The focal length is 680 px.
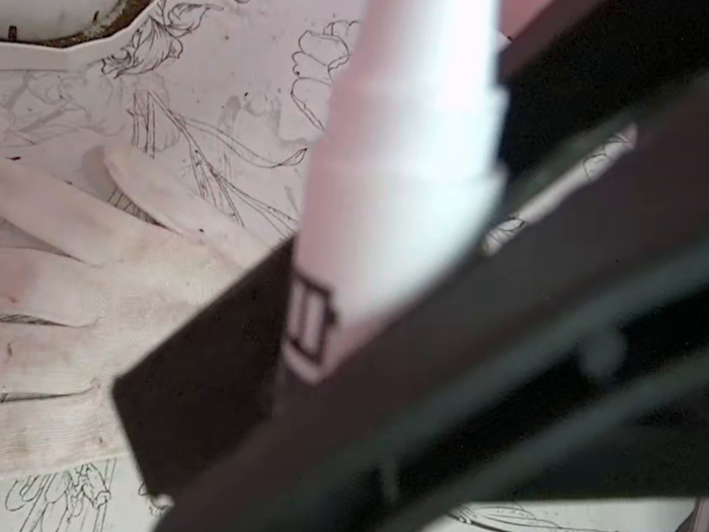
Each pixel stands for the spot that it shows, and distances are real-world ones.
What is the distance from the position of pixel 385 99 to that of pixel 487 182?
10 millimetres

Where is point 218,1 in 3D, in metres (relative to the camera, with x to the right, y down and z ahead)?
(-0.085, -0.148, 0.406)

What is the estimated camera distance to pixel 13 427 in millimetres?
242

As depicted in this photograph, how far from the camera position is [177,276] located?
304 millimetres

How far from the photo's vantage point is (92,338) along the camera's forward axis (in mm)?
272

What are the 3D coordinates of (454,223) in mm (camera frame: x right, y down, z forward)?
(7, -3, 53)

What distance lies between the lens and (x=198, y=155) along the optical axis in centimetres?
34.9

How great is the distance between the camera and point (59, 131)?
316 millimetres

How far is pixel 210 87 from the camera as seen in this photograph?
1.225 ft

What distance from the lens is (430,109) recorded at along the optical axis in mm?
50

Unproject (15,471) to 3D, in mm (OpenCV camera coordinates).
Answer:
(-128, 72, 236)

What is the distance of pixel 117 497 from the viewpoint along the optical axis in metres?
0.255

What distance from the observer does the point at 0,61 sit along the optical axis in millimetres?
309
